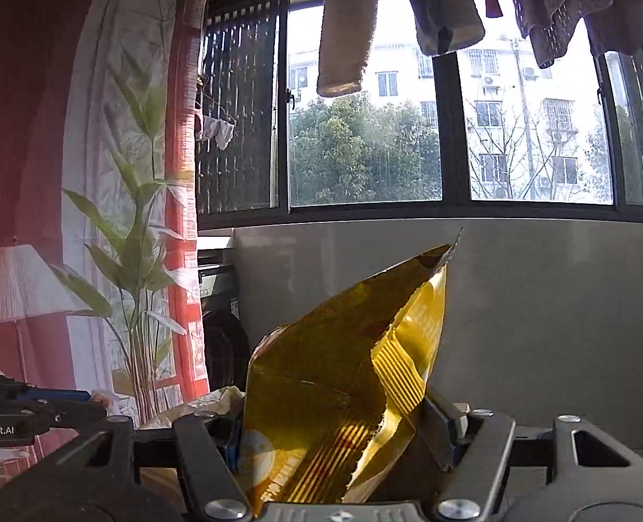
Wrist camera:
Query: Estimate depth: the leafy plant at (141,243). (in meters) Number only.
Result: 0.78
Query: Estimate depth: pixel (64,268). (in meters) Number only.
Result: 0.60
Query: Estimate depth: the floor lamp at (19,292). (in meters) Number only.
Result: 0.51
Query: Estimate depth: pixel (213,318). (in meters) Number only.
Result: 1.40
Query: Estimate depth: pixel (506,395). (in meters) Number only.
Result: 1.36
Query: Estimate depth: pixel (491,253). (in meters) Number only.
Result: 1.37
Query: From this vantage point, how far off is pixel (216,147)? (in meters) Number only.
Result: 1.81
